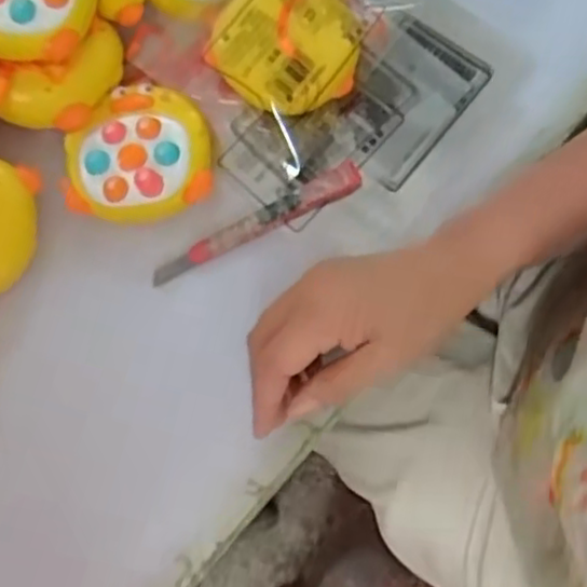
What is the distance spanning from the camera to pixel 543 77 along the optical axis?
1.549 feet

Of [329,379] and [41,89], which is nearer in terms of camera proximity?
[329,379]

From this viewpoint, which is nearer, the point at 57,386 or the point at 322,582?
the point at 57,386

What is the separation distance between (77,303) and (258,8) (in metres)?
0.206

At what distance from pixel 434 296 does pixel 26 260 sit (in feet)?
0.784

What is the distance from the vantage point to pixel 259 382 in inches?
15.77

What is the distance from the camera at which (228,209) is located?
18.67 inches

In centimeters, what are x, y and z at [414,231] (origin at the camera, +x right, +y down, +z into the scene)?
(7.4, -3.8, 46.3)

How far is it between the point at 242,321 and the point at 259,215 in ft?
0.210

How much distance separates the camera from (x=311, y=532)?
1129mm

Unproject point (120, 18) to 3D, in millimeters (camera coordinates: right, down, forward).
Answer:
(-108, -171, 472)

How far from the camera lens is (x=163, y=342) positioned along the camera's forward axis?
18.39 inches

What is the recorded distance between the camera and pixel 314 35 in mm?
446

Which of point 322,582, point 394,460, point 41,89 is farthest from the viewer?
point 322,582

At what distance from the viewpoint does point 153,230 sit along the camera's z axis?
473 millimetres

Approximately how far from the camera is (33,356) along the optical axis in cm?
46.3

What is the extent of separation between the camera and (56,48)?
45.0 cm

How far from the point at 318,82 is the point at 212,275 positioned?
0.132 m

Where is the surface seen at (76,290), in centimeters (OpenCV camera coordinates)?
(-12.7, -0.3, 46.5)

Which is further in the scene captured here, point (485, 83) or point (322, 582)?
point (322, 582)

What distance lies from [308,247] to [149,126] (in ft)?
0.391

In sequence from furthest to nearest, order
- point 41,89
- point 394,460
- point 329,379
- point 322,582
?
point 322,582, point 394,460, point 41,89, point 329,379

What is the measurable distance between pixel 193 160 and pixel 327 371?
0.150 meters
